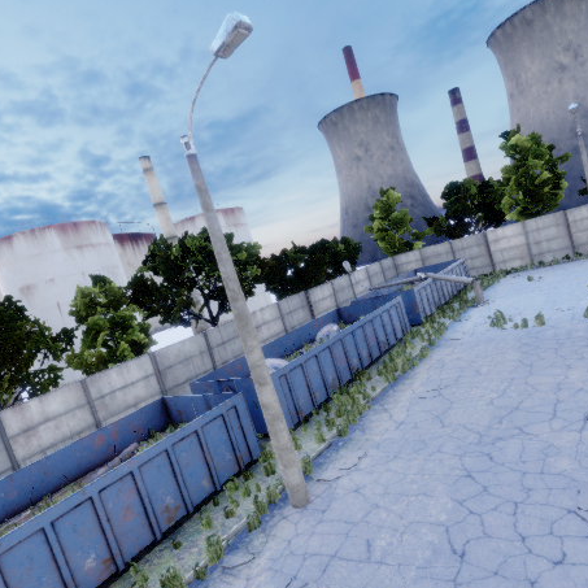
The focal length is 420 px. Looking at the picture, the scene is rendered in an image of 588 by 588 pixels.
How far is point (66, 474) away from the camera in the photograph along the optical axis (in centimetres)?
1259

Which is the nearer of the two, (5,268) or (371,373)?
(371,373)

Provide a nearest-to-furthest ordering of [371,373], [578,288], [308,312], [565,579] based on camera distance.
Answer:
[565,579]
[371,373]
[578,288]
[308,312]

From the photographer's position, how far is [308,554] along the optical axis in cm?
811

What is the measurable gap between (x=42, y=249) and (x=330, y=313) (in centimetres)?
3584

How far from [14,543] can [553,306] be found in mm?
22179

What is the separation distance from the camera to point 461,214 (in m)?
38.2

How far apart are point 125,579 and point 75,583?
1.06m

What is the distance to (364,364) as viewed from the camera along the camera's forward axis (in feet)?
61.4

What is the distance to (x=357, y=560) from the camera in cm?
757

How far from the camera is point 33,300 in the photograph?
4531 cm

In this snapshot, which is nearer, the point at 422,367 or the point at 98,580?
the point at 98,580

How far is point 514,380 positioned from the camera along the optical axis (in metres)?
13.1

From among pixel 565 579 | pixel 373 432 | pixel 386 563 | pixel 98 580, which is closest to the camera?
pixel 565 579

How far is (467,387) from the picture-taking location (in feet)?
45.1

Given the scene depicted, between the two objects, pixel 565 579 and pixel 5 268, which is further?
pixel 5 268

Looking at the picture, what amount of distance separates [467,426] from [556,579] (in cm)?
534

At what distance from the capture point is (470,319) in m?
22.4

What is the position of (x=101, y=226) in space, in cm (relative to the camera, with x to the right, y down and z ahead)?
(-2295, -796, 5064)

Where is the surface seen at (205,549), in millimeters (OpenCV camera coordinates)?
(-2002, 5833, 9323)

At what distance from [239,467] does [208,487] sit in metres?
1.19

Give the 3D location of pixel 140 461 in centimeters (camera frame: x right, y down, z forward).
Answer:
(-368, 405, 997)

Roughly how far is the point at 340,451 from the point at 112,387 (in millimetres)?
10026
